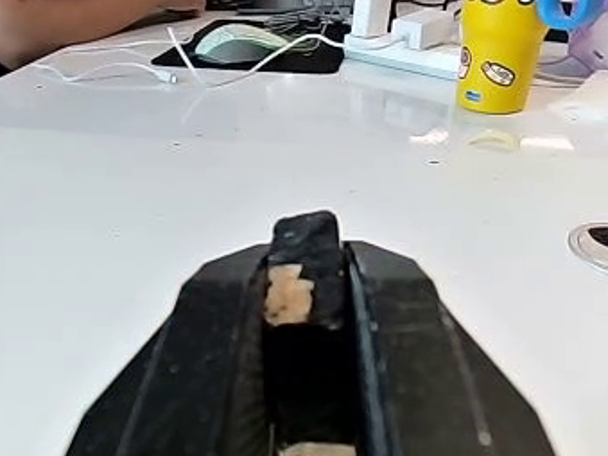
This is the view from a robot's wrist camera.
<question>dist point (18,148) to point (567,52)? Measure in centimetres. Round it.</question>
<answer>roughly 57 centimetres</answer>
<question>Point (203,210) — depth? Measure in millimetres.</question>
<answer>roughly 338 millimetres</answer>
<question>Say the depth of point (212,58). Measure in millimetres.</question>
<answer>roughly 614 millimetres</answer>
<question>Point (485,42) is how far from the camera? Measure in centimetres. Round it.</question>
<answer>roughly 44 centimetres</answer>
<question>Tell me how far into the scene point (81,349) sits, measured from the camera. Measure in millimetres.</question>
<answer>roughly 242 millimetres</answer>
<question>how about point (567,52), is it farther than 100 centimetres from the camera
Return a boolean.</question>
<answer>false</answer>
